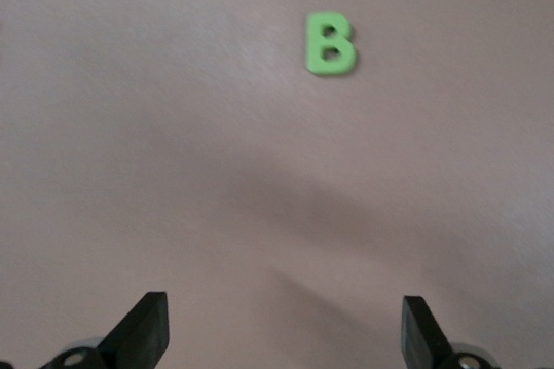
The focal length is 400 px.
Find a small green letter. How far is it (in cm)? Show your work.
Location: (331, 50)
Endpoints: (331, 12), (331, 74)
Span in the image = 74 - 12 = 62 px
Actual span: about 3.2 cm
Depth = focal length * actual span / span in the image = 400 * 3.2 / 62 = 20.6 cm
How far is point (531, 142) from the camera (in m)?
0.20
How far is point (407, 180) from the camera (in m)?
0.21
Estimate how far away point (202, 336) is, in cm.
24.0
